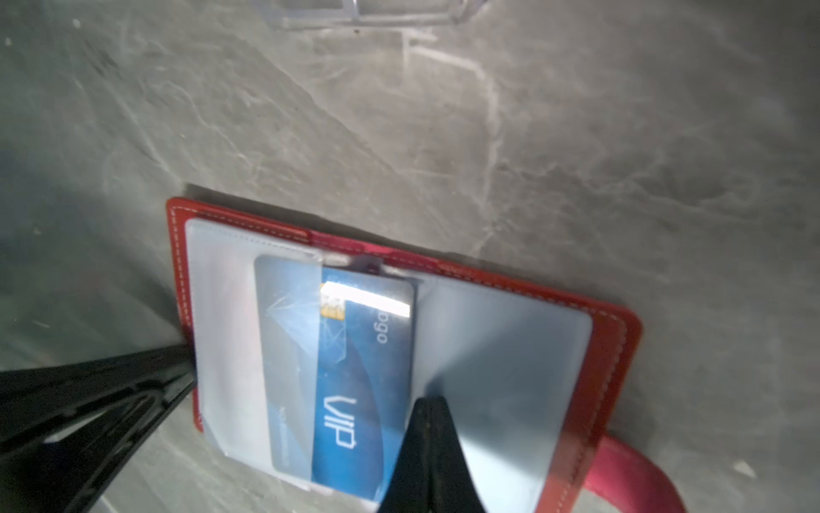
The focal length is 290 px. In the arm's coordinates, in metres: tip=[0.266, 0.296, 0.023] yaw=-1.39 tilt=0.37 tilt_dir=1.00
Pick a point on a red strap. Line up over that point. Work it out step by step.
Red strap: pixel (622, 470)
Where the gripper would land: (432, 393)
Error right in the image ≈ 0.059 m
Error up in the image ≈ -0.010 m
Image right, in the arm's axes = (cos(yaw), sin(yaw)) = (cos(-1.39), sin(-1.39)) = (0.180, -0.984)
Image up, in the arm's axes = (-sin(yaw), cos(yaw)) = (0.984, 0.180)
Move = error right × image right + error up × image up = 0.059 × (0.180, -0.984) + (-0.010) × (0.984, 0.180) = (0.001, -0.060) m
Target = tip + move = (0.266, 0.296) + (0.001, -0.060) = (0.267, 0.236) m
Length of the move = √(0.001² + (-0.060)²) = 0.060 m
Lined up already (within 0.02 m)? 0.060 ≥ 0.02, so no
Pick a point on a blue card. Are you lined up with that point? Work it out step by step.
Blue card: pixel (355, 377)
Where the gripper would land: (432, 393)
Error right in the image ≈ -0.025 m
Error up in the image ≈ 0.008 m
Image right, in the arm's axes = (cos(yaw), sin(yaw)) = (cos(-1.39), sin(-1.39)) = (0.180, -0.984)
Image up, in the arm's axes = (-sin(yaw), cos(yaw)) = (0.984, 0.180)
Move = error right × image right + error up × image up = -0.025 × (0.180, -0.984) + 0.008 × (0.984, 0.180) = (0.003, 0.026) m
Target = tip + move = (0.266, 0.296) + (0.003, 0.026) = (0.269, 0.322) m
Length of the move = √(0.003² + 0.026²) = 0.026 m
Lined up (within 0.02 m)? 0.026 ≥ 0.02, so no
